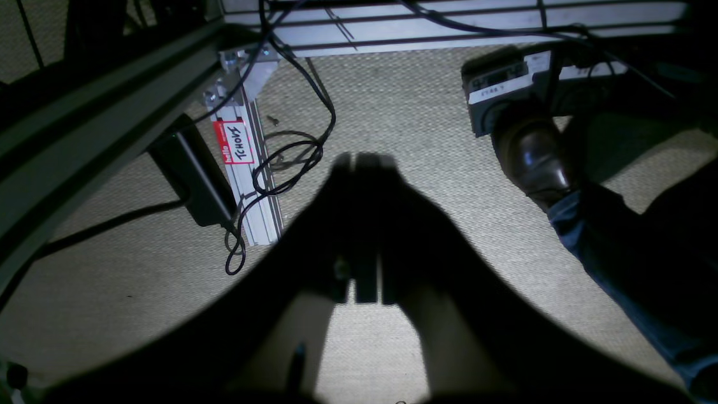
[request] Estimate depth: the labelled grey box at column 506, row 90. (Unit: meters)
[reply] 0.528 metres
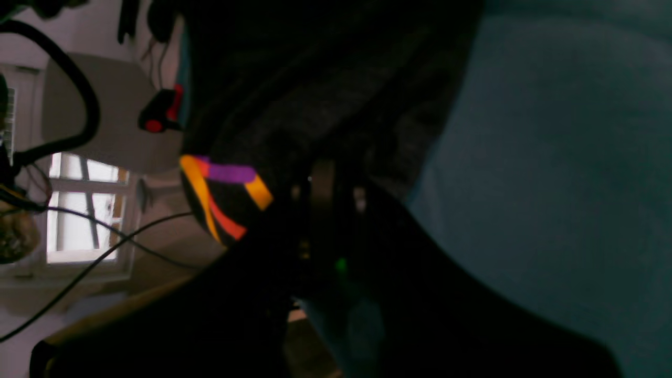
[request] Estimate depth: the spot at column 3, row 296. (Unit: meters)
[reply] 1.374 metres
